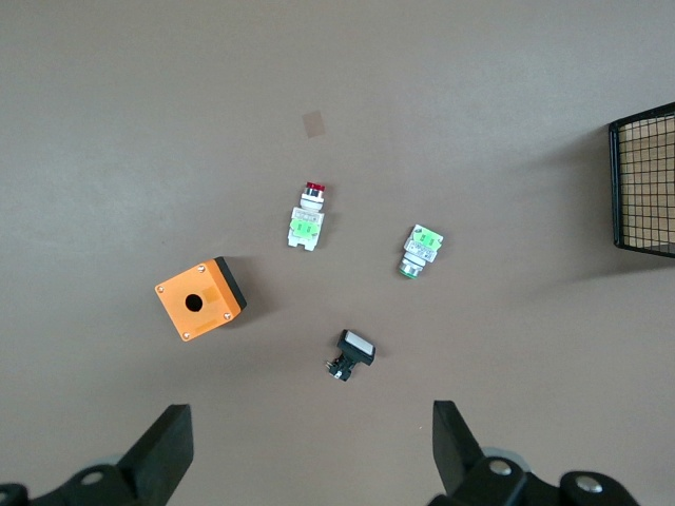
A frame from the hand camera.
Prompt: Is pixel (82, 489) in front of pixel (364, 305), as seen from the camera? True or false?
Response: True.

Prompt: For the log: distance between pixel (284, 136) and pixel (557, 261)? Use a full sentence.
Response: The vector from pixel (284, 136) to pixel (557, 261) has a length of 0.387 m.

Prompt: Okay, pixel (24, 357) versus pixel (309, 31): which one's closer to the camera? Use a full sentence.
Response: Between pixel (24, 357) and pixel (309, 31), the lens is nearest to pixel (309, 31).

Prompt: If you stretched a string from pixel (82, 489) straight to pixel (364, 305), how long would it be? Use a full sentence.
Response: Pixel (364, 305) lies at a distance from pixel (82, 489) of about 0.457 m.

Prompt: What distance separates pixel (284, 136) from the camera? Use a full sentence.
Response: From where the picture was taken, pixel (284, 136) is about 0.518 m away.

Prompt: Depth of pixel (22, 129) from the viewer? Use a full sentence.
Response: As far as I can tell, pixel (22, 129) is 0.530 m from the camera.

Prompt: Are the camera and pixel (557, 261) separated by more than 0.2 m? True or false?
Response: True.

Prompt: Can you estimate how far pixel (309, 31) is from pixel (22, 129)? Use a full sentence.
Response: A straight line from pixel (22, 129) to pixel (309, 31) would be 0.395 m long.

